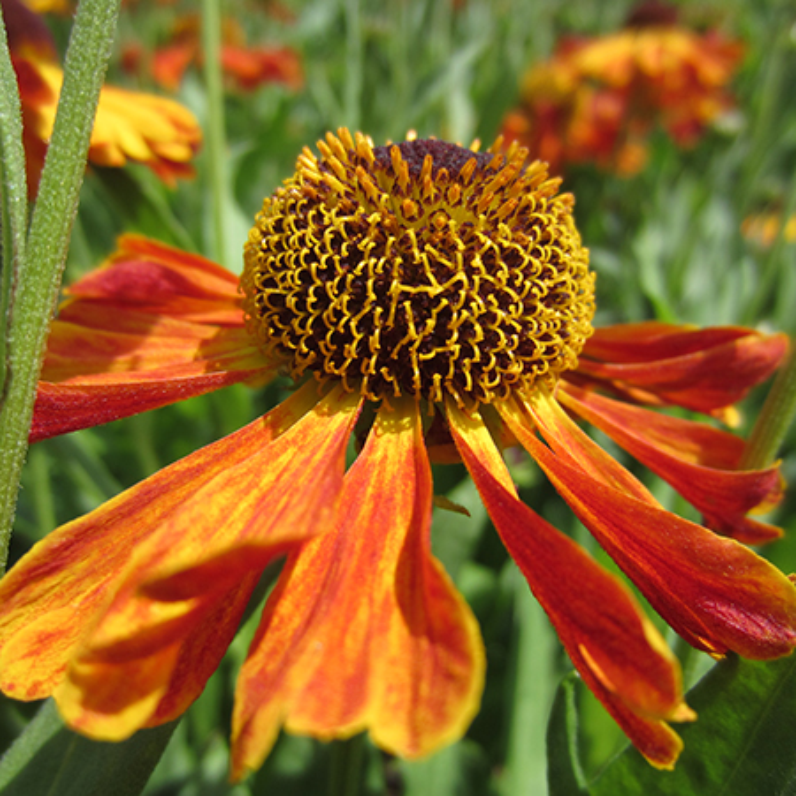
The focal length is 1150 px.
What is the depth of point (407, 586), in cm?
6.4
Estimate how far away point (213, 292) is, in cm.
9.3
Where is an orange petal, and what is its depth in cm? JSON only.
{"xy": [365, 621], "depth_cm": 6.1}
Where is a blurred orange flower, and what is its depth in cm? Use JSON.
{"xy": [232, 59], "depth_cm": 27.1}
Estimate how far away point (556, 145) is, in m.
0.25
